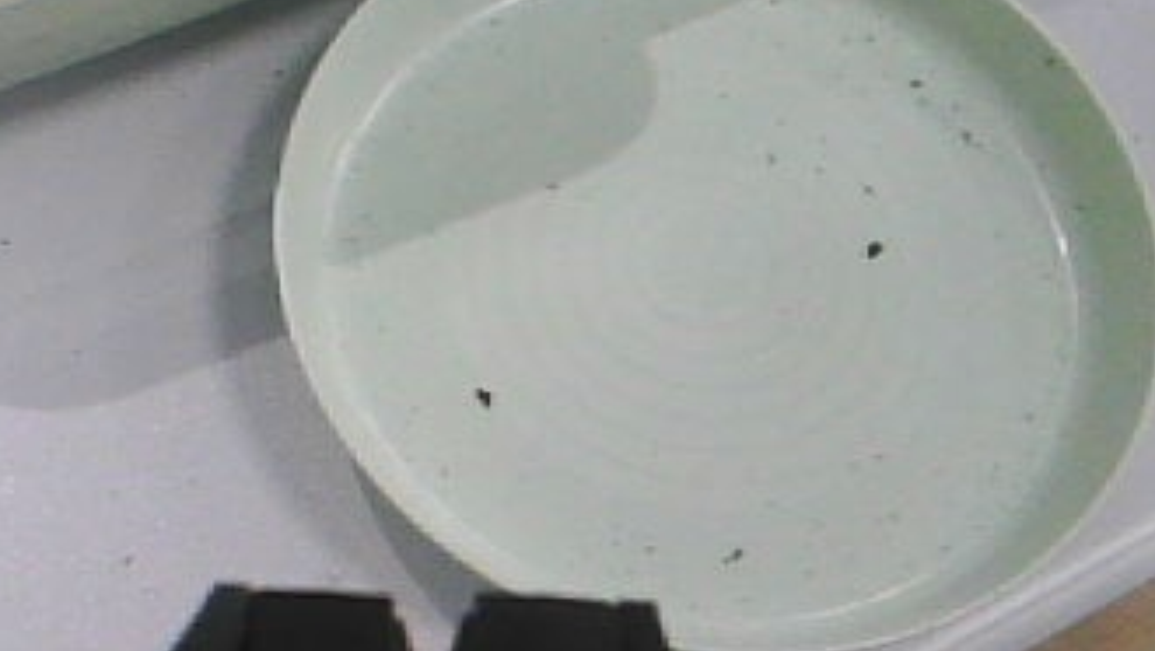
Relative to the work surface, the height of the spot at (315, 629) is 22.2 centimetres.
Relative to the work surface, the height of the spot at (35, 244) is 0.0 centimetres.
